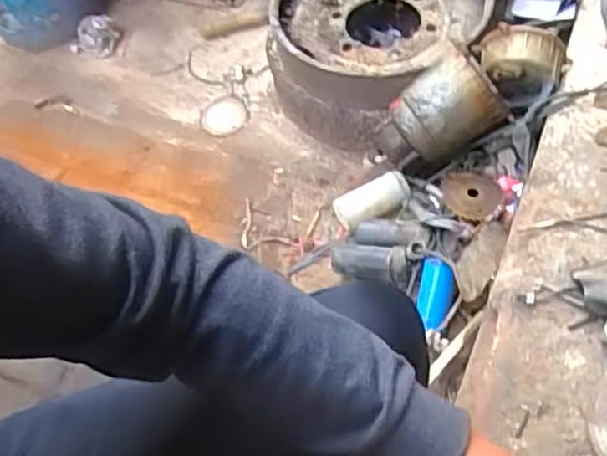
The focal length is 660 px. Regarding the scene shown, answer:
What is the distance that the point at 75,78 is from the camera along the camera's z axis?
1563 millimetres

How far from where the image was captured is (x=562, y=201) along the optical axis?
888 millimetres

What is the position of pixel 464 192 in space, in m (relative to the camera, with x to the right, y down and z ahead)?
(0.259, -0.058, 1.040)

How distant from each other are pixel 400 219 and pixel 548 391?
40.2 centimetres

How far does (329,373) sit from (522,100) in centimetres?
81.0

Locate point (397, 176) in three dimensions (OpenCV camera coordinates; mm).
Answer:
(160, -85, 1105)

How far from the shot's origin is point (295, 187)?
4.011ft

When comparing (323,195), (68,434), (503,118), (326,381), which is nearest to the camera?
(326,381)

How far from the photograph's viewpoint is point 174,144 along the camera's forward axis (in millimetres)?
1366

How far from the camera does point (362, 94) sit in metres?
1.162

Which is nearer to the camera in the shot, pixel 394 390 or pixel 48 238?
pixel 48 238

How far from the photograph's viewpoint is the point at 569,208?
0.877 metres

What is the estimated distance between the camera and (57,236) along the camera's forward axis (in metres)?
0.332

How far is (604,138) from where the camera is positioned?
0.931m

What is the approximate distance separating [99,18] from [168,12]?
0.169 metres

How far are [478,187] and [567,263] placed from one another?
262mm

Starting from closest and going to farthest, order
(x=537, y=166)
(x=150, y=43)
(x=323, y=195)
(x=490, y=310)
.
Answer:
(x=490, y=310) → (x=537, y=166) → (x=323, y=195) → (x=150, y=43)

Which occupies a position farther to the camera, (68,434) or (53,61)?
(53,61)

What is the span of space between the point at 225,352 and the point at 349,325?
0.078m

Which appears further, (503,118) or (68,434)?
(503,118)

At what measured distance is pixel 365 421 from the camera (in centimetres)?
39.6

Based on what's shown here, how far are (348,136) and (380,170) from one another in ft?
0.343

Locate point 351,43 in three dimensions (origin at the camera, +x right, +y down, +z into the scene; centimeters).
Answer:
(9.5, -34.1, 126.6)
